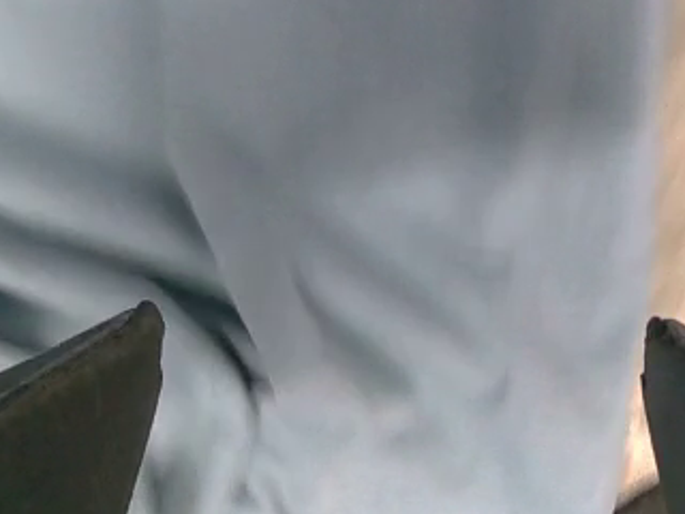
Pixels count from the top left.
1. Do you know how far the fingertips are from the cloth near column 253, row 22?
Roughly 2.9 inches.
